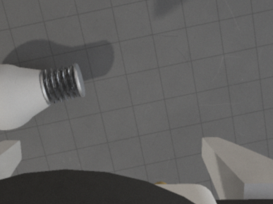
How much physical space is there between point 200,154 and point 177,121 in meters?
0.036

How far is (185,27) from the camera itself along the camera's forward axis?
10.16 inches

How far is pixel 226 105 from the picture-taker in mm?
275

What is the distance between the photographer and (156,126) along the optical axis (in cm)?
27.5

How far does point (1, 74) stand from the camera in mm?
219

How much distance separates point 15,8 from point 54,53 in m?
0.043

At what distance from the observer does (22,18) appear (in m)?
0.248

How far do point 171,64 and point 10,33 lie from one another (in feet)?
0.411

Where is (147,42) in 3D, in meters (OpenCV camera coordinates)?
(0.009, -0.046, 0.259)

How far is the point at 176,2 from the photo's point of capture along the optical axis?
25.3 cm

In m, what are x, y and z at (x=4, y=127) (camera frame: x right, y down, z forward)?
(-0.090, 0.017, 0.226)

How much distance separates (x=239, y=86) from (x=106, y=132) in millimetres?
113

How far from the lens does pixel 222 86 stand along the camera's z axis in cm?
27.1

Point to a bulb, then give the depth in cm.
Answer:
(21, 93), 22.0 cm

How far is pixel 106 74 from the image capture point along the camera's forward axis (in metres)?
0.262
